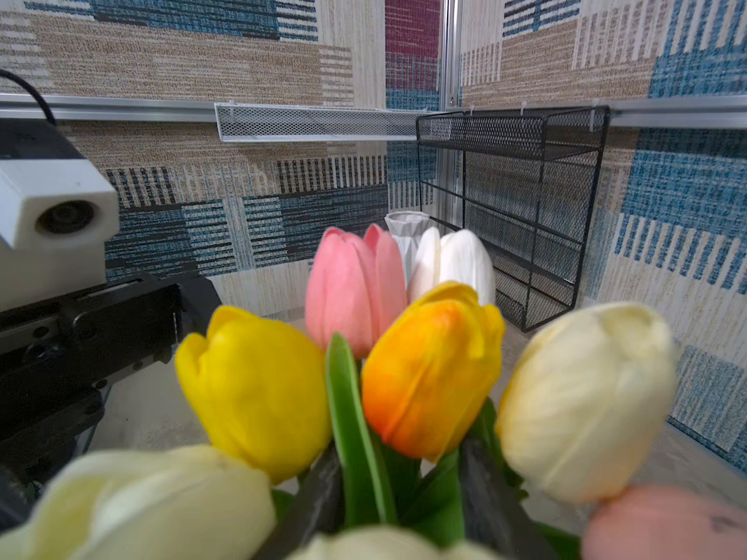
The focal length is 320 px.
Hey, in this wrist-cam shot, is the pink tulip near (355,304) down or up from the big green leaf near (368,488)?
Up

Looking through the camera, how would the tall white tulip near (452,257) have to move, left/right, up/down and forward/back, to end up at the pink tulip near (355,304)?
1.3 inches left, 0.6 inches down and 0.7 inches back

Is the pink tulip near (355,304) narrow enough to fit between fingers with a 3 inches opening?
Yep

